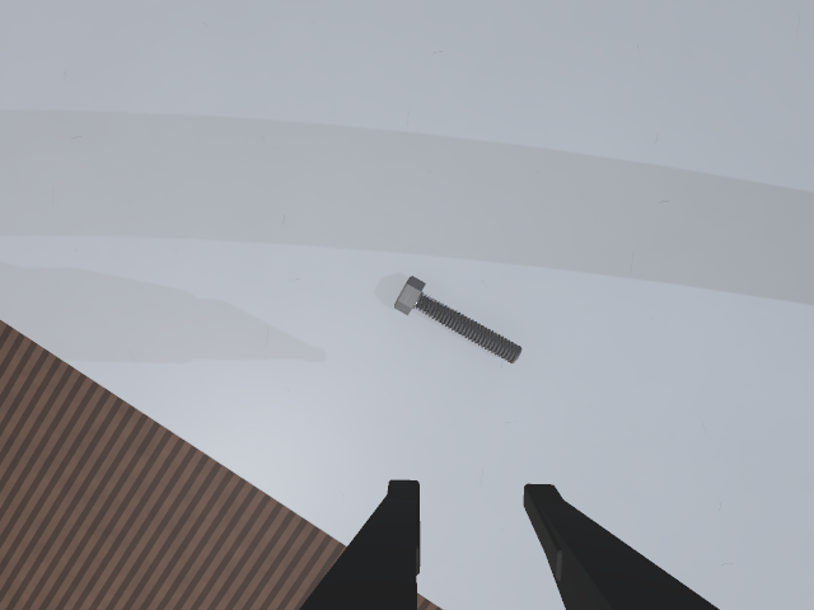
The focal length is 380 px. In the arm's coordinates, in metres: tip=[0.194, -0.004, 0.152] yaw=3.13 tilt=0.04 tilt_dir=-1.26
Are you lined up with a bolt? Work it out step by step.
Bolt: at (454, 320)
Going straight down, the gripper lands at: (446, 391)
Offset right in the image ~ 0.003 m
Offset up in the image ~ 0.045 m
Image right, in the arm's axes = (cos(yaw), sin(yaw)) = (cos(3.13), sin(3.13)) = (-1.000, 0.012)
Image up, in the arm's axes = (-sin(yaw), cos(yaw)) = (-0.012, -1.000)
Move = offset right * image right + offset up * image up = 0.003 * (-1.000, 0.012) + 0.045 * (-0.012, -1.000) = (-0.004, -0.045) m
Target = tip + move = (0.194, -0.004) + (-0.004, -0.045) = (0.190, -0.049) m
Length of the move = sqrt((-0.004)**2 + (-0.045)**2) = 0.045 m
Lined up (within 0.02 m)? 0.045 >= 0.02, so no
